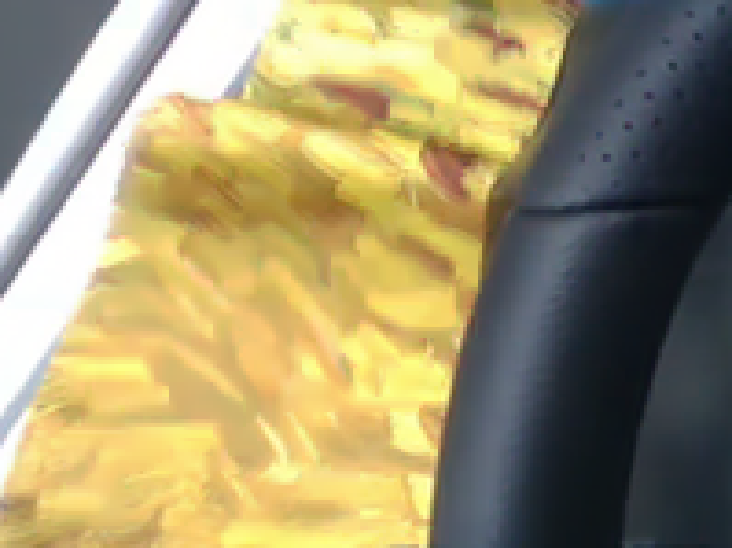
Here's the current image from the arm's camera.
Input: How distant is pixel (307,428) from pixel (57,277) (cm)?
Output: 12.1
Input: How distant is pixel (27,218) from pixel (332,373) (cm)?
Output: 14.2
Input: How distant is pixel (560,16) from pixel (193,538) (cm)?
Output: 23.2
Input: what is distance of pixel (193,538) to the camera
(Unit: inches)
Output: 24.1
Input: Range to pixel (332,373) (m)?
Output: 0.580
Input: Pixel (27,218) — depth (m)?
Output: 0.643
